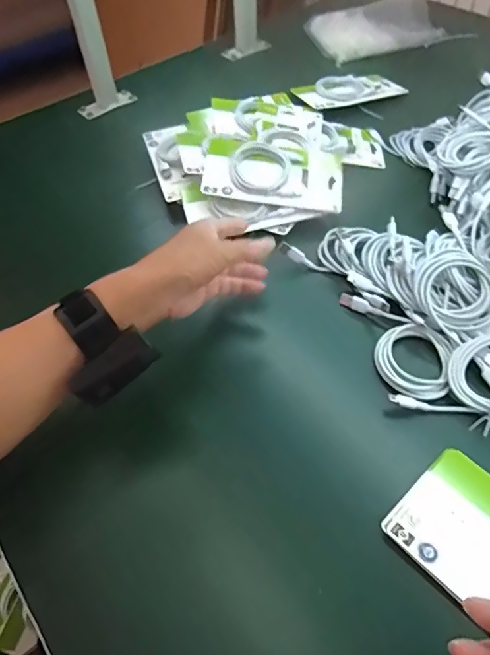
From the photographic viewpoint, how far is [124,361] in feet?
1.255

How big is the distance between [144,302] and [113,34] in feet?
6.374

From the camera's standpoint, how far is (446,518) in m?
0.389

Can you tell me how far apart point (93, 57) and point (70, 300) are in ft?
1.802

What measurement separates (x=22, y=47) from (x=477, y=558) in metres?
2.650

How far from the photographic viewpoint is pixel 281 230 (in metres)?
0.603

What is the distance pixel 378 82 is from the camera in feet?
2.558

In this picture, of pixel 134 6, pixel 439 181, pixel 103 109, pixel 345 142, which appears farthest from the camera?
pixel 134 6

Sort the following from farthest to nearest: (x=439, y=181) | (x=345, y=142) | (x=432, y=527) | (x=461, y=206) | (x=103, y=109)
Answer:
(x=103, y=109), (x=345, y=142), (x=439, y=181), (x=461, y=206), (x=432, y=527)

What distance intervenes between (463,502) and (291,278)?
30.2 centimetres

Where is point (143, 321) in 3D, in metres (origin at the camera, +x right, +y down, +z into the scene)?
(-0.089, -0.006, 0.417)

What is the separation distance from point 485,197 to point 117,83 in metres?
0.650

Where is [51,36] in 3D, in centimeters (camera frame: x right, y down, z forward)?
(-90.6, -136.1, 220.4)

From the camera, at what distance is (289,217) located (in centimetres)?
60.2

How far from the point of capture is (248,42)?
0.907 metres

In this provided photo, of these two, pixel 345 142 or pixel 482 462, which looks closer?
pixel 482 462

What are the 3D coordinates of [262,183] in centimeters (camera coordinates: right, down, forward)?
(2.2, -18.3, 60.2)

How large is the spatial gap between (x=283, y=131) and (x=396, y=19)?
1.339ft

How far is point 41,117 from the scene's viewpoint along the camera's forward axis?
2.741 feet

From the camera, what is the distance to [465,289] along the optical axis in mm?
494

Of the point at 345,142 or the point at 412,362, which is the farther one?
the point at 345,142

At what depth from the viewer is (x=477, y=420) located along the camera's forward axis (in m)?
0.437

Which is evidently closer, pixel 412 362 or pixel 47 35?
pixel 412 362
